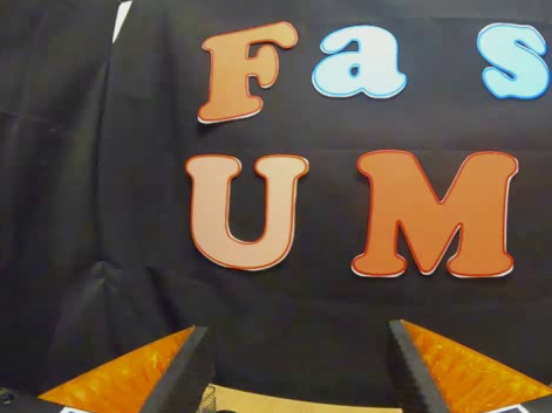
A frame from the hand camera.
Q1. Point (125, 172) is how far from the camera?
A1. 0.97 metres

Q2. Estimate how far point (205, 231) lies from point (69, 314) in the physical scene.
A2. 0.42 metres

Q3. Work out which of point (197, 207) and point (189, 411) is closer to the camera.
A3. point (189, 411)

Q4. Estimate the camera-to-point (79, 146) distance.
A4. 0.89 metres

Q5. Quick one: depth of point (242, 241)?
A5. 0.87 metres

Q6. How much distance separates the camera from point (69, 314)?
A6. 0.77 metres

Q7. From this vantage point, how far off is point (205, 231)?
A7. 0.90 metres

